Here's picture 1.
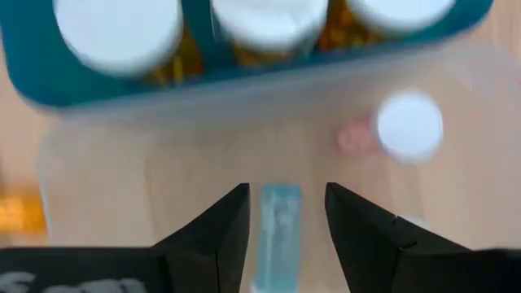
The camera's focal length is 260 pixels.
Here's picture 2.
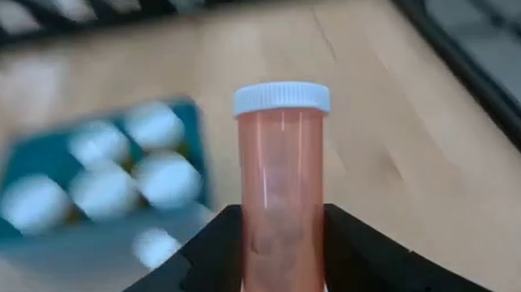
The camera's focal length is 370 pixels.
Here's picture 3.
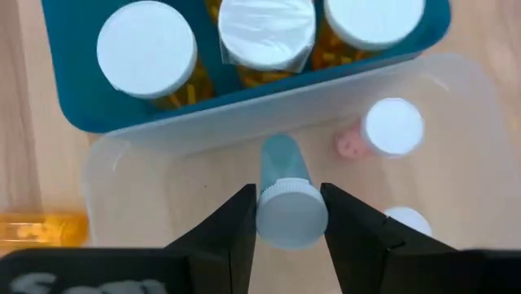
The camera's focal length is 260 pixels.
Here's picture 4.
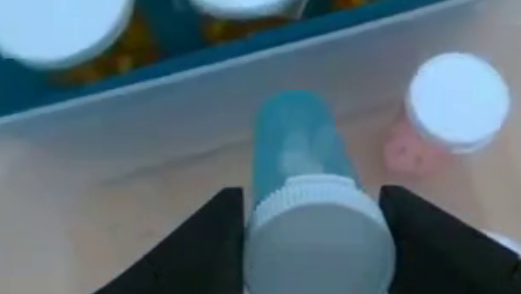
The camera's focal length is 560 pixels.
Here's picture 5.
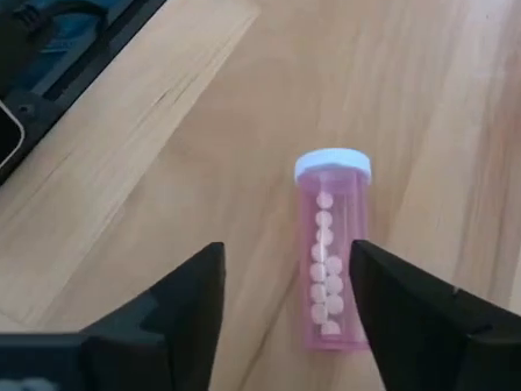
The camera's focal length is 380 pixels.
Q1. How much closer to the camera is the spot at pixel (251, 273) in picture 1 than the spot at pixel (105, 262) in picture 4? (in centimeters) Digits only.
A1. 4.4

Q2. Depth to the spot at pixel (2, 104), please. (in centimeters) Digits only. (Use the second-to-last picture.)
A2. 15.9

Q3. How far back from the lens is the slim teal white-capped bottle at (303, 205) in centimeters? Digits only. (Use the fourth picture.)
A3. 8.8

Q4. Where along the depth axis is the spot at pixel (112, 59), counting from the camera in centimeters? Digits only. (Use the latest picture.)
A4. 16.6

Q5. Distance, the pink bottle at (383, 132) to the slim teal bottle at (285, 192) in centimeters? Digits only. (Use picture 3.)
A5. 6.0

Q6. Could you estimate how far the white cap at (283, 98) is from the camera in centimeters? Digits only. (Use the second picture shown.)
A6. 9.2

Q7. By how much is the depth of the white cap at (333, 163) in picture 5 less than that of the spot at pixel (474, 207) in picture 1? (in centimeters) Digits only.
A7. 4.1

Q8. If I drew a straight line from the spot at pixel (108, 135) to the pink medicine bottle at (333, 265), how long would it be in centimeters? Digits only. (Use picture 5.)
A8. 10.1

